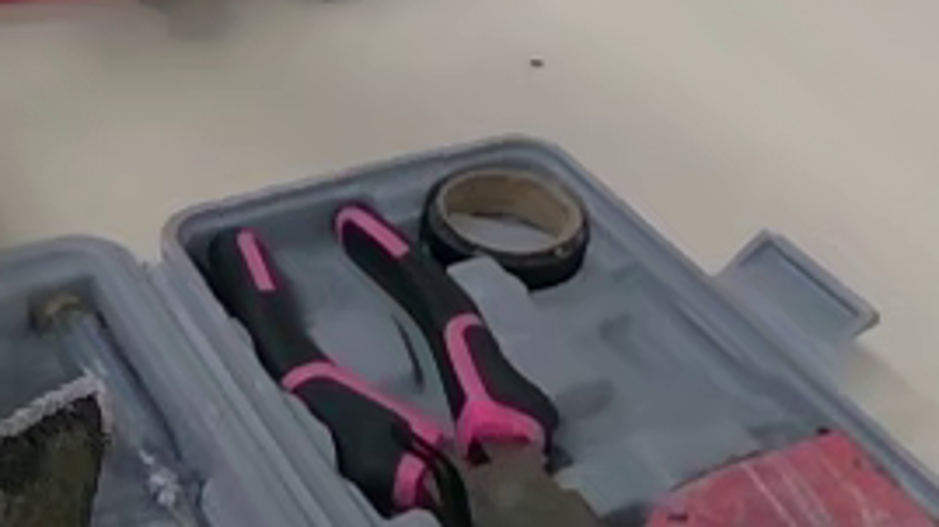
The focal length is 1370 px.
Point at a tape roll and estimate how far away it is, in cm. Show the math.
Location: (469, 200)
Endpoints: (427, 200), (588, 246)
Size in pixels = sqrt((588 - 427)^2 + (246 - 200)^2) = 167 px
Actual size ≈ 4.4 cm
Depth = focal length * actual size / size in pixels = 1370 * 4.4 / 167 = 36.1 cm
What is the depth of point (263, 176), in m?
0.39
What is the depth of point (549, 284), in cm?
34.4
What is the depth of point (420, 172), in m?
0.37
